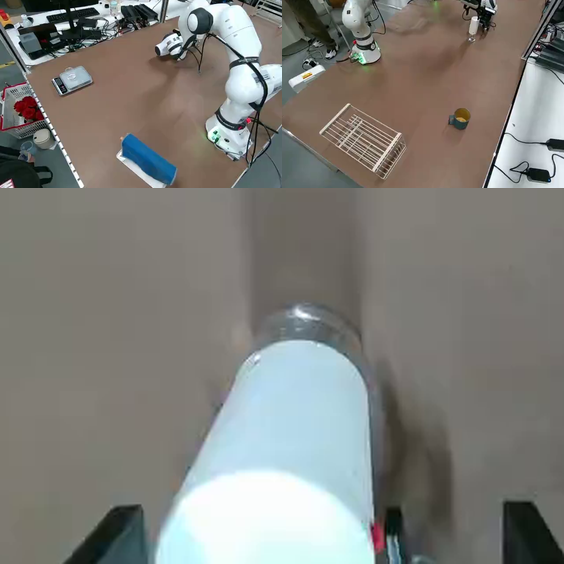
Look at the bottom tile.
### Camera view: the lid @ x=275, y=542 left or right of the gripper? Tell me briefly.
From what I can see, left.

### gripper cam: up or down to line up with the lid @ x=275, y=542? Tell me briefly.
Down, toward the lid @ x=275, y=542.

